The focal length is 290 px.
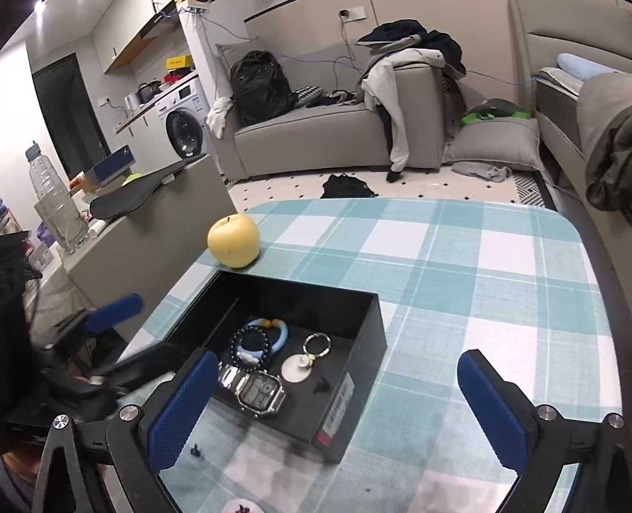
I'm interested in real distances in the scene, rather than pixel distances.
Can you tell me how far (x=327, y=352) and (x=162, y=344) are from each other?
15.9 centimetres

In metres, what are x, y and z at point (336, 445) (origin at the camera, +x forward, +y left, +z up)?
(0.161, -0.011, -0.126)

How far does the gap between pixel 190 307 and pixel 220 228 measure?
147 mm

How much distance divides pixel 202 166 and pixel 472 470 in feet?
1.942

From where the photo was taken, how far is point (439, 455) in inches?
6.10

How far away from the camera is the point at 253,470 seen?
182 mm

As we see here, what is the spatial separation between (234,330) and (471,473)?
26.9cm

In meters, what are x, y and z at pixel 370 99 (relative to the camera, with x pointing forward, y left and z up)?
(1.071, -0.218, 0.672)

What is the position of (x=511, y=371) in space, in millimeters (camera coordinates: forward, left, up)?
(183, -161, -95)

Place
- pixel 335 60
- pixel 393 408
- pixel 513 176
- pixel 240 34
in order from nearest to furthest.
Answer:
pixel 393 408, pixel 513 176, pixel 335 60, pixel 240 34

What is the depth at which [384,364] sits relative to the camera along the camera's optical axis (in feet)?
0.760

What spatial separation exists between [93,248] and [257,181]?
1.427 m

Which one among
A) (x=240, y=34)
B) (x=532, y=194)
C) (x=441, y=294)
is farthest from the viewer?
(x=240, y=34)

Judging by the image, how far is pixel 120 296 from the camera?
39.5 cm

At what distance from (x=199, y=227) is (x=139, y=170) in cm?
286.4

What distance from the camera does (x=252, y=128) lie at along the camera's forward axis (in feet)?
4.865

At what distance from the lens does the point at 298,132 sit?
1352 mm

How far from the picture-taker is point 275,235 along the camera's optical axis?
45.0 centimetres

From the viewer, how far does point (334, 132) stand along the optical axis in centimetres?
127.3

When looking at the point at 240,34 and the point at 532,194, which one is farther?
the point at 240,34

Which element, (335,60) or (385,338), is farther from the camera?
(335,60)

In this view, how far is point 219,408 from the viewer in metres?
0.237

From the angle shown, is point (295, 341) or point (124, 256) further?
point (124, 256)
